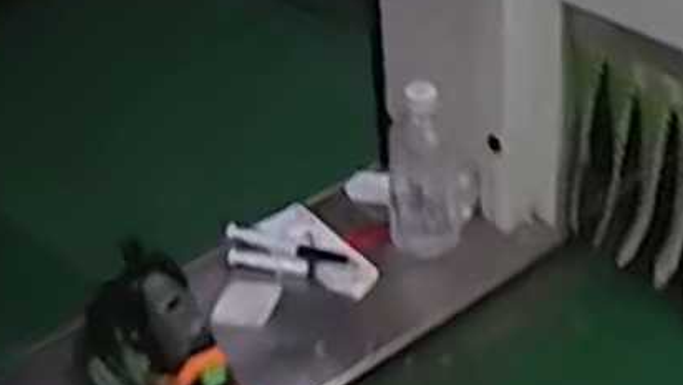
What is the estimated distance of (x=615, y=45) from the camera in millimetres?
974

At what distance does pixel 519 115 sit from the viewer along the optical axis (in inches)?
42.79

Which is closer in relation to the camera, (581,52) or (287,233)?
(581,52)

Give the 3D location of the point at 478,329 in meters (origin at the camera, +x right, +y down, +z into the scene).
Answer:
(0.126, 0.126, 1.051)

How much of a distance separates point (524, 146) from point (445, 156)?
3.07 inches

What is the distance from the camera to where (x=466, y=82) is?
120.0cm

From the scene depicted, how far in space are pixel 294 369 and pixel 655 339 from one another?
0.324 m

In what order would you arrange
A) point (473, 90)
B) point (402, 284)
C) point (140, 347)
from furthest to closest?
point (473, 90) > point (402, 284) > point (140, 347)

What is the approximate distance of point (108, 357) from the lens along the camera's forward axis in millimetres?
984

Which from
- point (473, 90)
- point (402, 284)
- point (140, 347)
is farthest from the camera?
point (473, 90)

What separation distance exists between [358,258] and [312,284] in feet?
0.228

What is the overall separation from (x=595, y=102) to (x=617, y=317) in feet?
0.651

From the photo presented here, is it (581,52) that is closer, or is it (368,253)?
(581,52)

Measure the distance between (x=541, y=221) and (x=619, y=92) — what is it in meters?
0.166

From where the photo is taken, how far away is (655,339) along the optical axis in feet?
3.314

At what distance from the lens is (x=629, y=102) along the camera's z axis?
99.9cm

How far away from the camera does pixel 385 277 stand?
1.091 metres

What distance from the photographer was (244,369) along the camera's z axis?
103.8cm

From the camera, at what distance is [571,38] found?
3.281 ft

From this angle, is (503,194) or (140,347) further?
(503,194)

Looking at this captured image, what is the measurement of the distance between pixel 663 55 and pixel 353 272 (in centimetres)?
36.2

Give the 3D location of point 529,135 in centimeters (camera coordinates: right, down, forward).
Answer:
(18.1, -5.5, 109.4)

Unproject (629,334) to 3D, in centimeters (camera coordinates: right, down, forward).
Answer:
(25.9, 12.8, 101.8)
